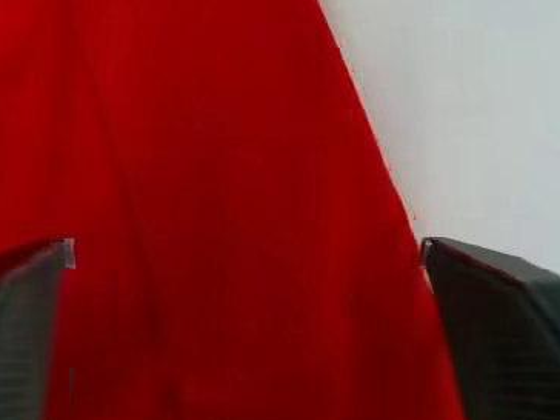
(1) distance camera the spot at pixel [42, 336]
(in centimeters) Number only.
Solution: 8.3
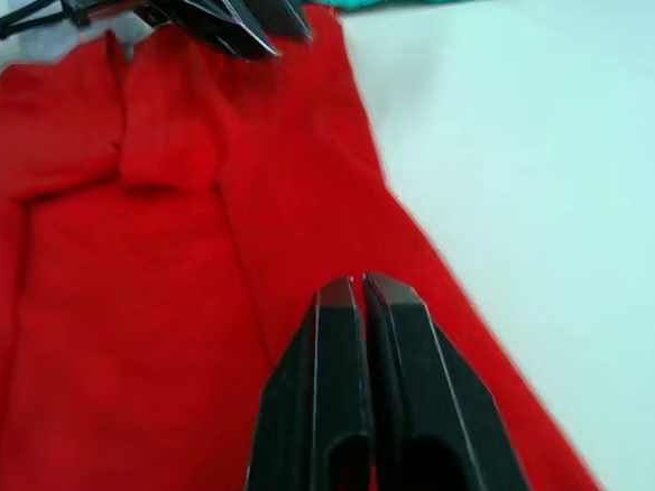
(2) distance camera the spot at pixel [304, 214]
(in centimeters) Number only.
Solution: 14.7
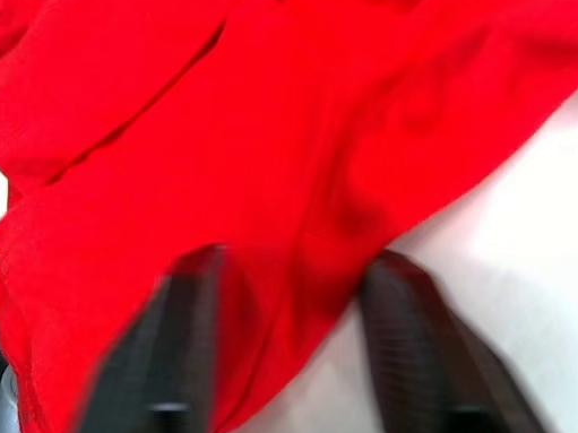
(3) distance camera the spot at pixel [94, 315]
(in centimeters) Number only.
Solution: 11.1
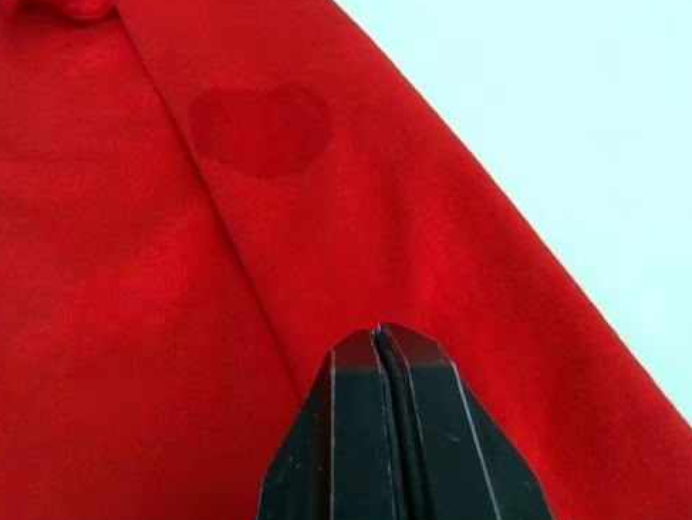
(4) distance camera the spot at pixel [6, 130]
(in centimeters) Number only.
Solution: 15.9
